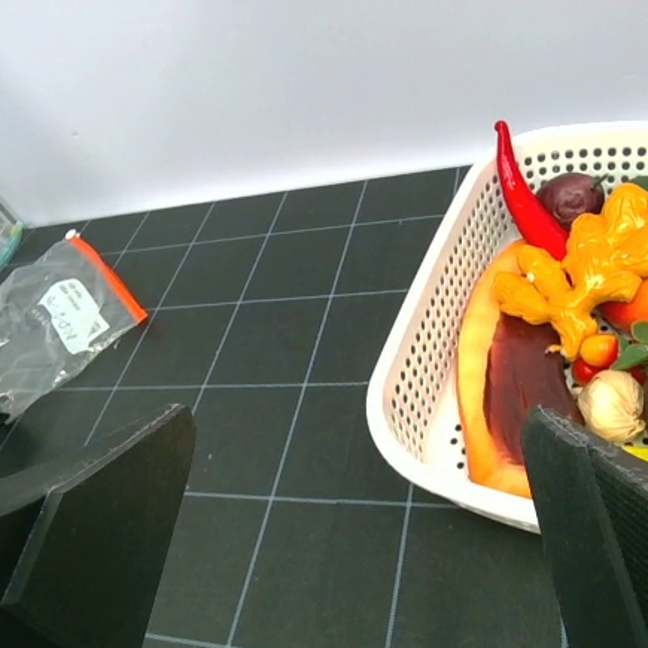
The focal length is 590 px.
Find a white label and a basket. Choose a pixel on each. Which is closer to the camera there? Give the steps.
White label: pixel (70, 304), depth ≈ 65.4 cm
Basket: pixel (411, 395), depth ≈ 41.0 cm
Compare the depths: 41.0 < 65.4
Closer: basket
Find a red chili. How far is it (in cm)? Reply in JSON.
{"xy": [537, 224], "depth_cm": 46.7}
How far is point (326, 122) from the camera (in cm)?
66.2
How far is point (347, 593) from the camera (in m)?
0.386
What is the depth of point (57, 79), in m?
0.680
